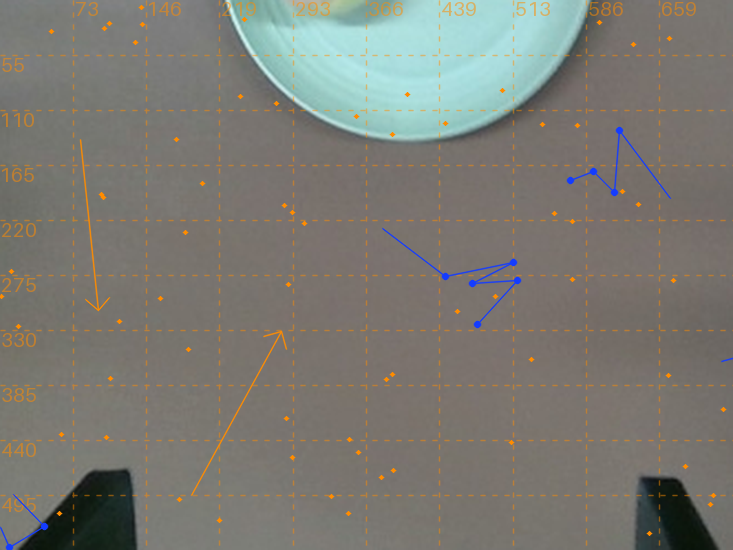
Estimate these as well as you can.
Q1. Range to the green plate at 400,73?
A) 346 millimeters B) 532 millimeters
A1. B

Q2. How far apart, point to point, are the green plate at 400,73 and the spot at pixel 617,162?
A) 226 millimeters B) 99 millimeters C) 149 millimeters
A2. C

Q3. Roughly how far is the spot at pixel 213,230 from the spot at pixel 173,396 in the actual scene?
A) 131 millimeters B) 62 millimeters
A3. A

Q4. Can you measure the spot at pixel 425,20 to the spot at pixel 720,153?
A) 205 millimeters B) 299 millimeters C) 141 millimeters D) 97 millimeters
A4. A

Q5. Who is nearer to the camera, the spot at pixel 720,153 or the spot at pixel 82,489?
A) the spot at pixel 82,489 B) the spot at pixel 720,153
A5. A

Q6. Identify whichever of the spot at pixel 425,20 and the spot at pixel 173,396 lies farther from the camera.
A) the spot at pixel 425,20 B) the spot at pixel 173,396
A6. B

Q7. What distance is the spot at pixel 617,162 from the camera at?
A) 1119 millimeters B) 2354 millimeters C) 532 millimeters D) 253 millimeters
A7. C

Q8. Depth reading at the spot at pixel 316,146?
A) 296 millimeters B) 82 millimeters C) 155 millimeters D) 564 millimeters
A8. D

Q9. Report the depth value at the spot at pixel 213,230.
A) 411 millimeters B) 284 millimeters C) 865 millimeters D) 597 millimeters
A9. D

